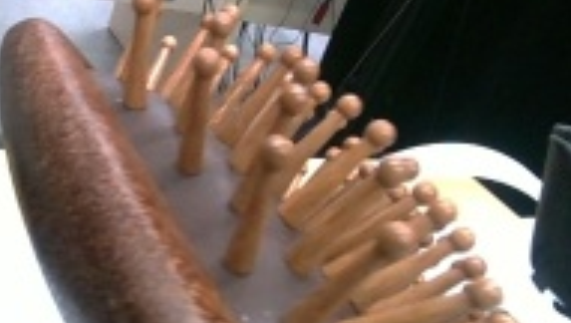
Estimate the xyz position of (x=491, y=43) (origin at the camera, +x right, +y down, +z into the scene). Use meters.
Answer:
(0.440, -0.261, 1.498)

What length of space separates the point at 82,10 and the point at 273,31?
743 millimetres

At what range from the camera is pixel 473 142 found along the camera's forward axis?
5.037ft

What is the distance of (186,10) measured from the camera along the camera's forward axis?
4.955ft

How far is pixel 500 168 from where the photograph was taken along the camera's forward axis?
0.191 m

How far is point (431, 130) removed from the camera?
158.9 centimetres

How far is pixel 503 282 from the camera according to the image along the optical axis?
1.425 feet

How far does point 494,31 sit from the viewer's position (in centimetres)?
147.4

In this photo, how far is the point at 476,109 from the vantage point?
153.5 cm

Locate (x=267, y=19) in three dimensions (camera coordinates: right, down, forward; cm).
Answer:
(-5.0, -36.0, 164.0)

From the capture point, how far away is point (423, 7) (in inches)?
52.94

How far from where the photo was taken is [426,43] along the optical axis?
1.414 m

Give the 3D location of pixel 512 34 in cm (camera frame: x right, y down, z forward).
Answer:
(47.2, -27.3, 146.3)
